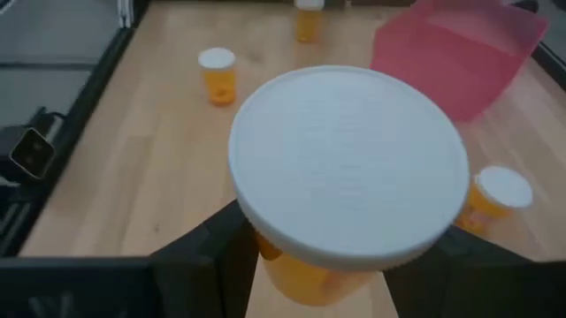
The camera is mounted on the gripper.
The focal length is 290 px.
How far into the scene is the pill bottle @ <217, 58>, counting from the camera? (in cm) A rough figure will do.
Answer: 37 centimeters.
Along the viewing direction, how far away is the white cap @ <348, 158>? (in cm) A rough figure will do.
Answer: 5 centimeters.
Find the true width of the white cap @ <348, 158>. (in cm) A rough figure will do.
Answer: 4 centimeters.
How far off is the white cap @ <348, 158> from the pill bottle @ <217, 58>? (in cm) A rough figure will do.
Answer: 35 centimeters.
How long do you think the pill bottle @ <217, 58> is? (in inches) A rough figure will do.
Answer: 3 inches.
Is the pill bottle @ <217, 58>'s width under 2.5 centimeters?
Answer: No.
